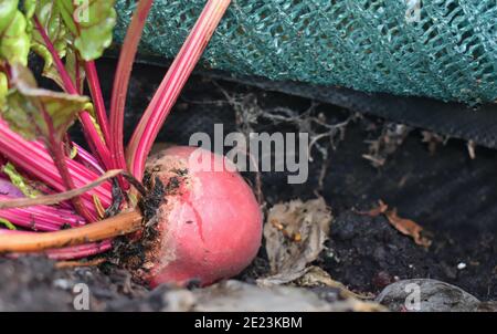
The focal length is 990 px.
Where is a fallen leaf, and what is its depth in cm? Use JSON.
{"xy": [295, 238], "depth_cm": 59.5}
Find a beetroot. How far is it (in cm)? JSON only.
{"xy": [200, 219], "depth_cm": 52.0}
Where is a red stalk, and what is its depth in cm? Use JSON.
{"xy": [73, 91], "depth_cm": 50.4}
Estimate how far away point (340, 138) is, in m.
0.622
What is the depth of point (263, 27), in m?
0.532
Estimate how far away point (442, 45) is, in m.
0.521
